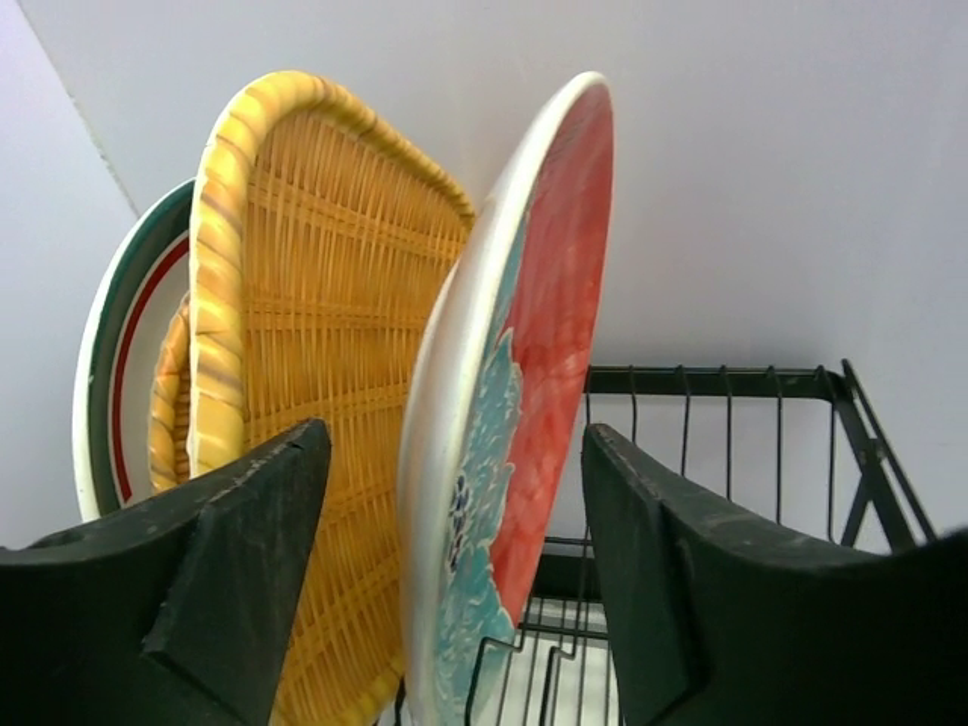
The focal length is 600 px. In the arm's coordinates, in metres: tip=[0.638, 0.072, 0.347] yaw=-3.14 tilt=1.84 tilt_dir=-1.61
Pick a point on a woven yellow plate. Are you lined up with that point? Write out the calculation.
Woven yellow plate: pixel (330, 230)
Going straight down, the gripper lands at: (492, 610)
Gap right in the image ≈ -0.034 m
Gap up in the image ≈ 0.060 m
Image right, in the arm's axes = (cos(yaw), sin(yaw)) = (cos(-3.14), sin(-3.14)) = (-1.000, -0.002)
Image up, in the arm's axes = (-sin(yaw), cos(yaw)) = (0.002, -1.000)
Move = gap right × image right + gap up × image up = -0.034 × (-1.000, -0.002) + 0.060 × (0.002, -1.000) = (0.034, -0.060) m
Target = tip + move = (0.638, 0.072) + (0.034, -0.060) = (0.672, 0.012) m
Length of the move = √(0.034² + (-0.060)²) = 0.069 m
Lined up (within 0.02 m)? 0.069 ≥ 0.02, so no
